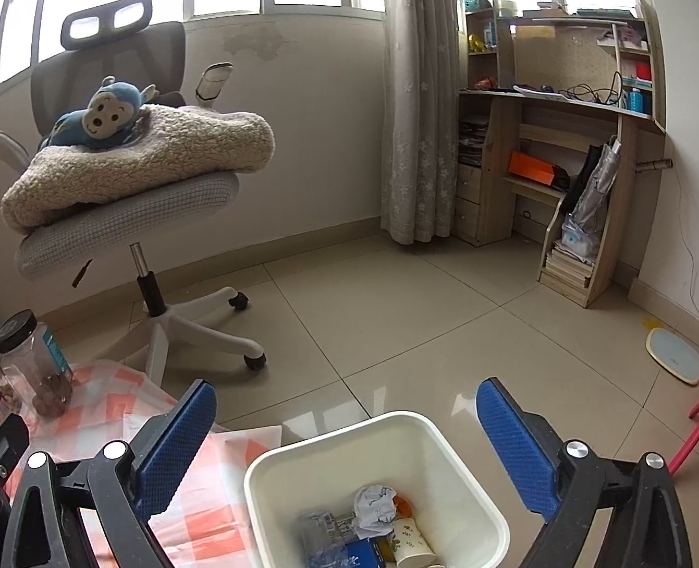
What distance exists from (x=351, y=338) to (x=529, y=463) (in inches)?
33.45

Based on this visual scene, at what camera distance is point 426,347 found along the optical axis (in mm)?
864

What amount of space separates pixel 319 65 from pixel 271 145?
2.736ft

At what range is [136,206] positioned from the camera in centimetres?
42.6

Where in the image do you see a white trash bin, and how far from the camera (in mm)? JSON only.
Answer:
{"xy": [473, 496], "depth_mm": 259}

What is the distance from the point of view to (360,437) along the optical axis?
0.35 metres

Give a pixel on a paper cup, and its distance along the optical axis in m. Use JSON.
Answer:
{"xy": [413, 542], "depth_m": 0.357}

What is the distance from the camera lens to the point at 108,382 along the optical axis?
0.40 meters

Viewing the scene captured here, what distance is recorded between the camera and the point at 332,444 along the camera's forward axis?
13.41 inches

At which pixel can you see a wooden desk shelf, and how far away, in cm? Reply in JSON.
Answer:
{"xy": [566, 125], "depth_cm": 104.1}

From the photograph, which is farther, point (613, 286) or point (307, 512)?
point (613, 286)

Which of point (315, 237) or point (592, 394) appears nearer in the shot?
point (592, 394)

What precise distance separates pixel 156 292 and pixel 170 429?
80.0 cm

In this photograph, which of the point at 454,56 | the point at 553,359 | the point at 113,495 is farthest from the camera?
the point at 454,56

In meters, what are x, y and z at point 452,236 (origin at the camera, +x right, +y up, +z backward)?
(0.510, 0.239, -1.526)

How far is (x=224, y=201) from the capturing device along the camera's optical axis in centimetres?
54.3

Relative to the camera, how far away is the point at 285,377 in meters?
0.78

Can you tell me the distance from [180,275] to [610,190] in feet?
5.33

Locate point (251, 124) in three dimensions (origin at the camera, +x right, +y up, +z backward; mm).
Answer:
(-183, 300, -532)

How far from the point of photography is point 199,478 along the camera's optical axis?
0.28 m
